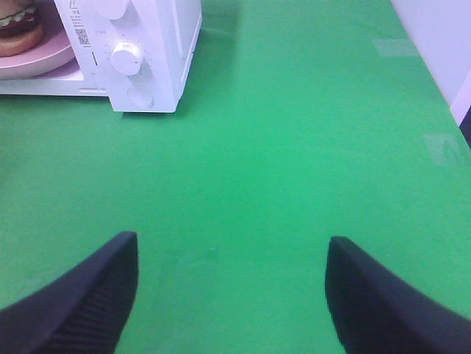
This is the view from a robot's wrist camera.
What translation of the gripper, in its own frame, lands the fingertips on the microwave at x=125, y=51? Answer in a sentence.
Measured from the fingertips in the gripper frame, the microwave lies 124 mm to the left, 40 mm up and 359 mm forward.
